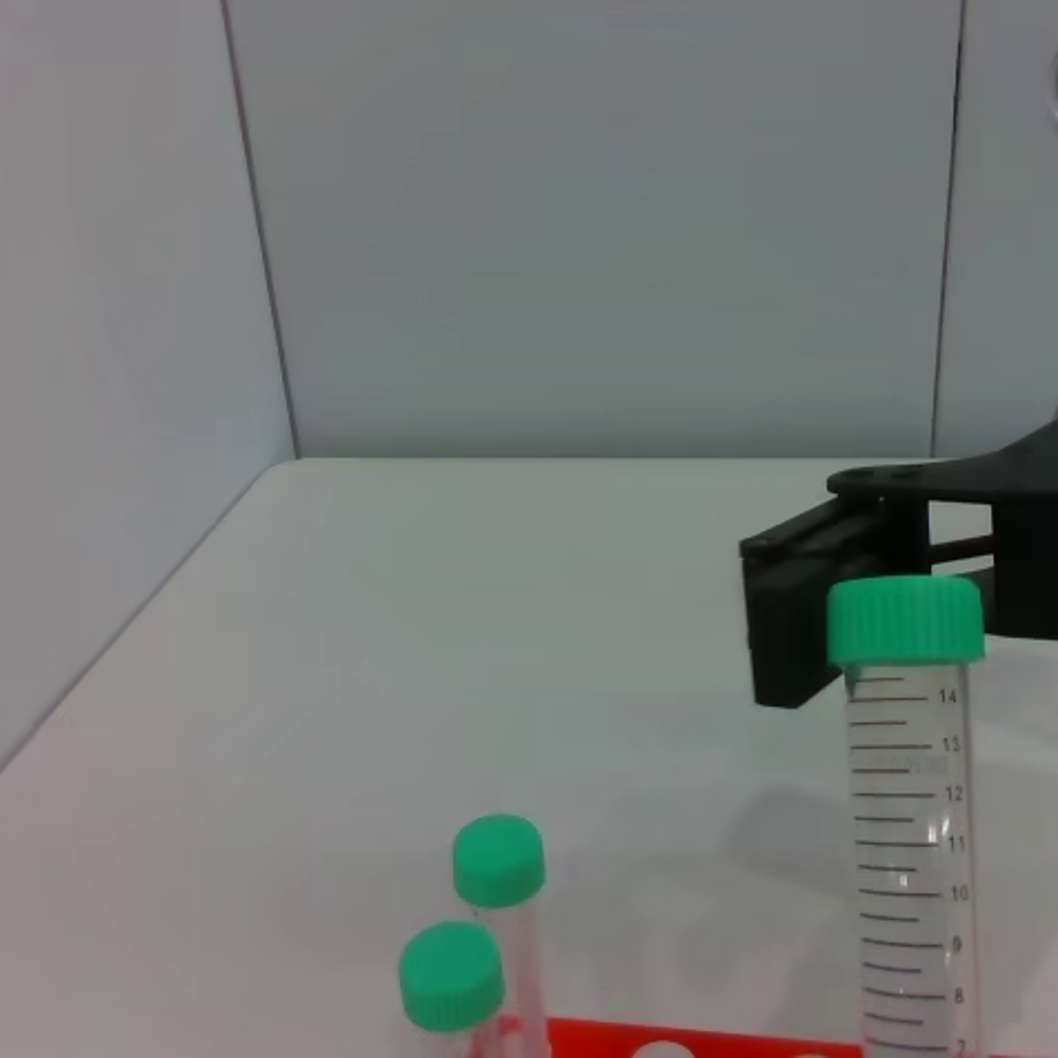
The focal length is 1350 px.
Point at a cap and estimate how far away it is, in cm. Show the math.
Location: (501, 870)
Opposite edges: (500, 816), (500, 907)
Apparent size = 907 - 816 = 91 px
Real size: about 2.1 cm
Distance from the camera = focal length * real size / apparent size = 1350 * 2.1 / 91 = 31.2 cm
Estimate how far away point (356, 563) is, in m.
0.693
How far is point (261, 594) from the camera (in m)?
0.664
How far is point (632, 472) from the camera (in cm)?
78.3
